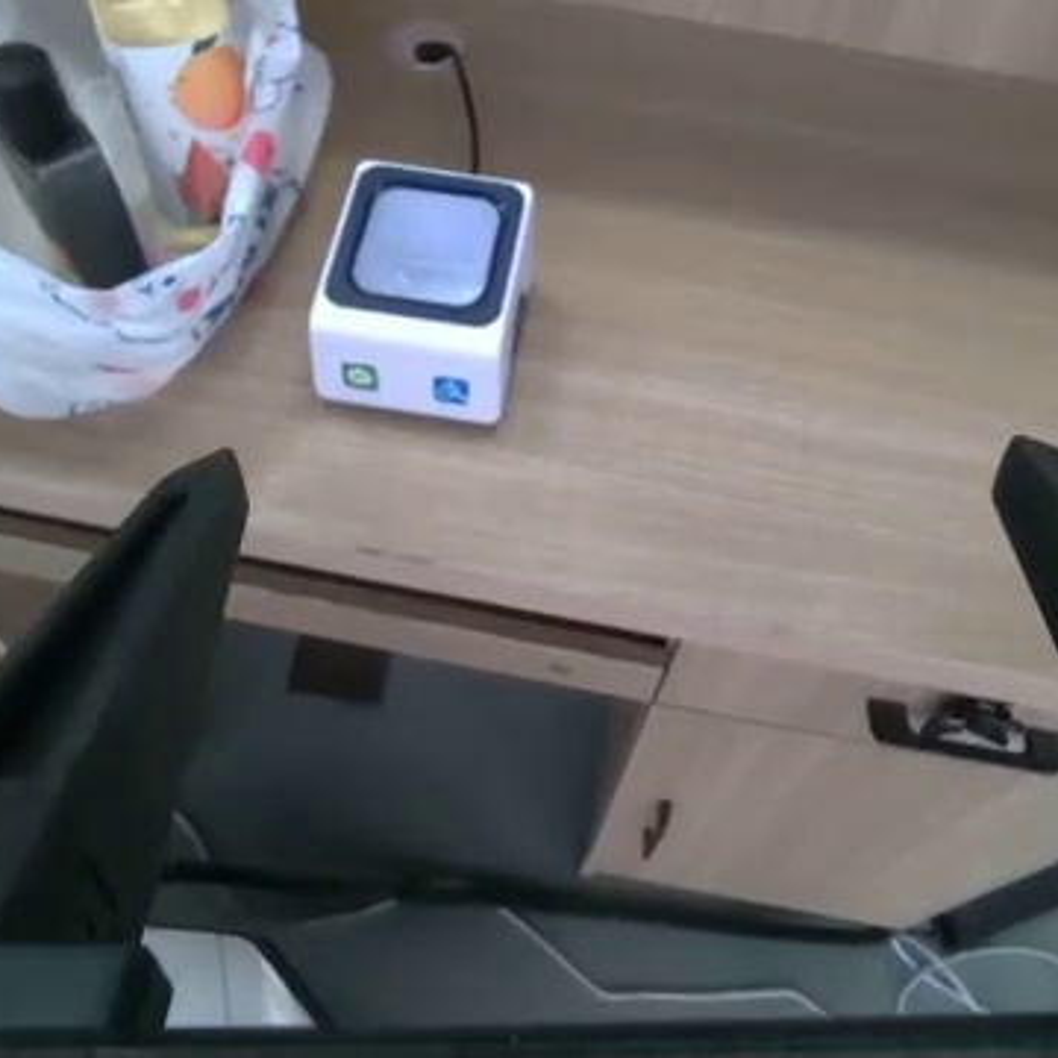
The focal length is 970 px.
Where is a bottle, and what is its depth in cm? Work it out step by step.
Pixel: (57, 171)
Endpoints: (11, 178), (92, 136)
Size in pixels = sqrt((92 - 11)^2 + (178 - 136)^2) = 91 px
Physical size ≈ 4.2 cm
Distance from the camera = focal length * physical size / size in pixels = 970 * 4.2 / 91 = 44.8 cm
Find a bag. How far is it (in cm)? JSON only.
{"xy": [63, 351], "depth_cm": 43.6}
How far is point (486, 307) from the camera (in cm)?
45.7
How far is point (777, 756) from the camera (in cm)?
62.2
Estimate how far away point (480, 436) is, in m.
0.49
